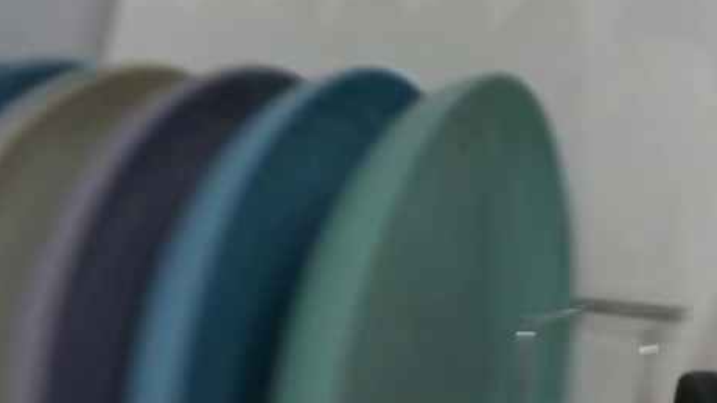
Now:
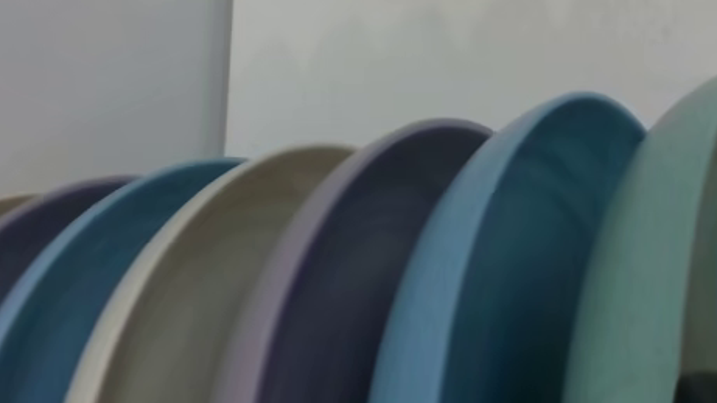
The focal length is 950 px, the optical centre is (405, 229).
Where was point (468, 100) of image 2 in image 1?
[327, 71]
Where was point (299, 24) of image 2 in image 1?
out of view
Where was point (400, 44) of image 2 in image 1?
[279, 9]
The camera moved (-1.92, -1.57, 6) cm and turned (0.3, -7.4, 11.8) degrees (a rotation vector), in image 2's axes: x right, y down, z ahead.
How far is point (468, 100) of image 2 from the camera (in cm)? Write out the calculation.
Match in image 1: (327, 71)
Lens distortion: small
Without the rotation = (327, 71) rotated by (-0.3, 7.4, -11.8) degrees = (419, 83)
Shift in x = 419 − 468 = -49 px
Pixels from centre = 419 − 405 = 14 px
Depth = (focal length × move right − pixels from centre × move ahead) ÷ shift = (950 × (-1.92) − 14 × 6) ÷ (-49) = (-1824 − 84) ÷ (-49) = -1908 ÷ (-49) = 38.9 cm
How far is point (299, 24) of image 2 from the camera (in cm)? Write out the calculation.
Match in image 1: out of view, so can't triangulate
Estimated depth ≈ 43.1 cm
